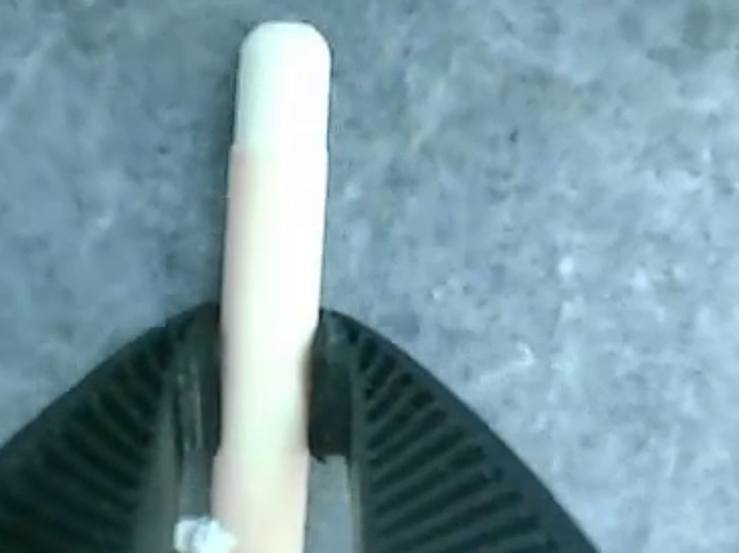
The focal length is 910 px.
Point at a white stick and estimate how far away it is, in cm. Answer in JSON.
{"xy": [283, 79], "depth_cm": 10.8}
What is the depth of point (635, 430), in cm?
11.9
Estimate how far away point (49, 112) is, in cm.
11.2
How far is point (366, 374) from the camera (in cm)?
10.7
